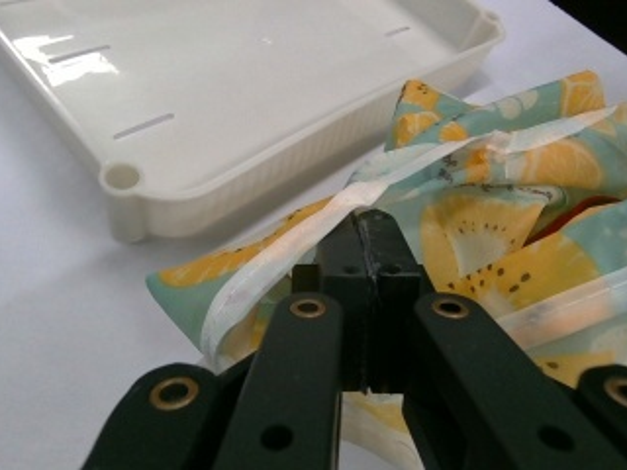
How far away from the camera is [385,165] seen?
0.14 meters

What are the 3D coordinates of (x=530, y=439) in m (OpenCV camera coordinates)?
(0.024, 0.023, 0.048)

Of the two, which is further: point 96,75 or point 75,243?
point 96,75

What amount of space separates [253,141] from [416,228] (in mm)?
135

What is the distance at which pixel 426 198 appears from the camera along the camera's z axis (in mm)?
137

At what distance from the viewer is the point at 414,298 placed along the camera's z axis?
83 millimetres

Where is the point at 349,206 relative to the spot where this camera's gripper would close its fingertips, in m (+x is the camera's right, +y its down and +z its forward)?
(0.001, -0.010, 0.005)

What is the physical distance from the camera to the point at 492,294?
11.0cm

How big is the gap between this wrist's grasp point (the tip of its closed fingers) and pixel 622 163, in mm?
104

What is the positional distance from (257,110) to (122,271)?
5.00 inches

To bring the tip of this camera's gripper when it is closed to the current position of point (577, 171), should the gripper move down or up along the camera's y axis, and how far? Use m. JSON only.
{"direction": "up", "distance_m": 0.023}

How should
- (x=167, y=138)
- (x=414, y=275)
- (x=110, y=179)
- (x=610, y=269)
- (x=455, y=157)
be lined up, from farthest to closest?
(x=167, y=138), (x=110, y=179), (x=455, y=157), (x=610, y=269), (x=414, y=275)

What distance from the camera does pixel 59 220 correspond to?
7.42 inches

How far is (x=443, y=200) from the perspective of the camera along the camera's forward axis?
0.14m

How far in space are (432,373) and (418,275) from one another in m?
0.02

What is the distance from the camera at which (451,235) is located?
137 millimetres

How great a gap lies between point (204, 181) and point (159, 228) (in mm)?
43

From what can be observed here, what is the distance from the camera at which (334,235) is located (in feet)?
0.34

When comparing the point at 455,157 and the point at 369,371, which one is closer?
the point at 369,371

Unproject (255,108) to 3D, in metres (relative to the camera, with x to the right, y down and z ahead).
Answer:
(-0.035, -0.077, 0.258)

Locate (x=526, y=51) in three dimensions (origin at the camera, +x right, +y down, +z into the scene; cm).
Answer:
(20.3, -17.5, 40.5)

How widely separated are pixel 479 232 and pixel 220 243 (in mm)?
119

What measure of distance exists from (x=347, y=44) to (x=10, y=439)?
0.31 meters

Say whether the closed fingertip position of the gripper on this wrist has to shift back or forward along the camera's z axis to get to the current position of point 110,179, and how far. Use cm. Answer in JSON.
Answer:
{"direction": "forward", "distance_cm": 5.1}

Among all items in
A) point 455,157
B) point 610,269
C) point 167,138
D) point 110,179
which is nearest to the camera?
point 610,269

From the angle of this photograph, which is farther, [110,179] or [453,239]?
[110,179]

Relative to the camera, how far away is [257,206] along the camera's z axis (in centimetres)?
22.0
